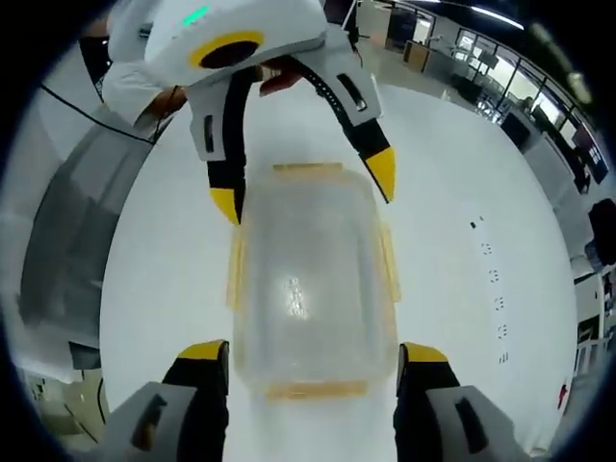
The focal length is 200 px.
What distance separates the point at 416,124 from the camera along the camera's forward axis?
1.093 ft

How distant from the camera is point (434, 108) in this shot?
0.389 meters

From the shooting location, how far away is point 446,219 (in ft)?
0.771

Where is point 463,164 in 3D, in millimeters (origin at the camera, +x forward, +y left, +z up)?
(290, -303, 160)

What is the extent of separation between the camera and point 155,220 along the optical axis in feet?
0.770

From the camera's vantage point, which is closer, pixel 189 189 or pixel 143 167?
pixel 189 189

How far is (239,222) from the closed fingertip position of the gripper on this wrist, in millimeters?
110

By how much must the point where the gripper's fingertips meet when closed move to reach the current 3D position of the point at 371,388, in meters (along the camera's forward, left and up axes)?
(0.030, -0.049, -0.086)

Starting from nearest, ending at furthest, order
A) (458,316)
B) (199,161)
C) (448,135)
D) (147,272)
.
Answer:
(458,316) → (147,272) → (199,161) → (448,135)

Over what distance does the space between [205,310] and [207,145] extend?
161mm

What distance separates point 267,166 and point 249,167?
2.6 centimetres

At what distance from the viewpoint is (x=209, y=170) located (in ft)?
0.435

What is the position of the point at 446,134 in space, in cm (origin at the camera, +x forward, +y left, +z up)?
(33.0, -30.9, 25.1)

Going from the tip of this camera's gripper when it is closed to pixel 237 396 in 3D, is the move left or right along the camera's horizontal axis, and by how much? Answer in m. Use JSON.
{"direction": "left", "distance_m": 0.084}

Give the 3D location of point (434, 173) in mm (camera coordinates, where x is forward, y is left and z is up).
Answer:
(271, -204, 117)

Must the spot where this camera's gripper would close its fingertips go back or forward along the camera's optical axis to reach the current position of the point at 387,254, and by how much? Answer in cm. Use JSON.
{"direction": "forward", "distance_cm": 8.5}

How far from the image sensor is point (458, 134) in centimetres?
34.0

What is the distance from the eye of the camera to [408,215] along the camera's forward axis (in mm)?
236

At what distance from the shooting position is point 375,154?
116 millimetres

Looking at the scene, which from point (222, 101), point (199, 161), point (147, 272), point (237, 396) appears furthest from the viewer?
point (199, 161)

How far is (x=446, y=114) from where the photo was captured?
1.256 ft

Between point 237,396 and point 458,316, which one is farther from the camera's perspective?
point 458,316

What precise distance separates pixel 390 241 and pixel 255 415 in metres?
0.241

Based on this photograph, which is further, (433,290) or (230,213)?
(433,290)

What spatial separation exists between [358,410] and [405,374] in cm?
13.1

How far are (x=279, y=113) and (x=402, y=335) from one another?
16.28 inches

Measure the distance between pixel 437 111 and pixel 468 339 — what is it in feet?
1.807
